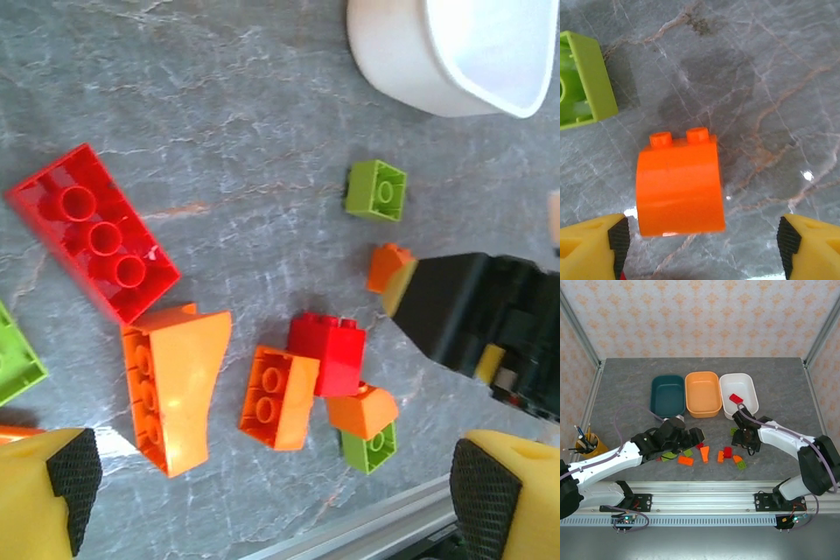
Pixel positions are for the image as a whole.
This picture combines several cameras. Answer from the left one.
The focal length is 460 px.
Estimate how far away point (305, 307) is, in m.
0.275
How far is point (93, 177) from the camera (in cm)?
16.9
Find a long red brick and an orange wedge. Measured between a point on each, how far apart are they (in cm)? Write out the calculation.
Long red brick: at (95, 233), depth ~ 17.4 cm
Orange wedge: at (173, 378), depth ~ 18.6 cm
Difference in the image plane ~ 6.3 cm
Depth difference = 18.6 - 17.4 = 1.2 cm
Distance = sqrt(difference in the image plane**2 + depth difference**2) = sqrt(6.3**2 + 1.2**2) = 6.4 cm
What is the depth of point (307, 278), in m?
0.275
